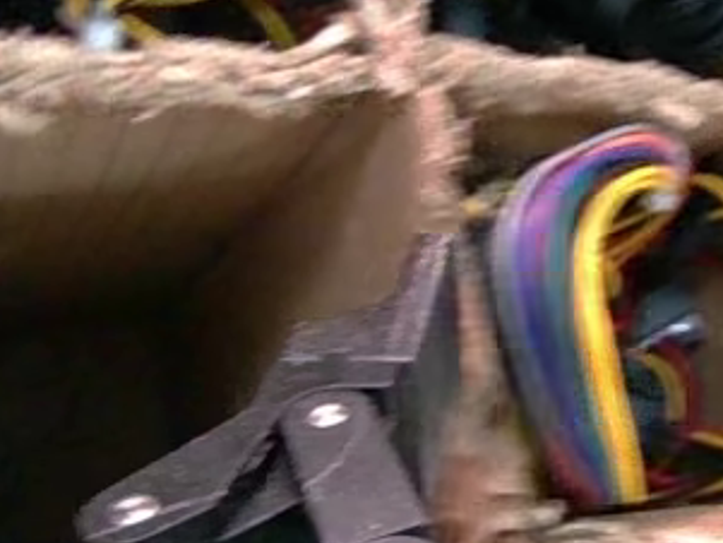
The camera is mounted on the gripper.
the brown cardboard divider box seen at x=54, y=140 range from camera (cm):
15.4
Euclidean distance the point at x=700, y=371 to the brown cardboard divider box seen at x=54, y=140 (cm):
14.0
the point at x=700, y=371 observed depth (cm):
22.3
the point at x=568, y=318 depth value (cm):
17.0
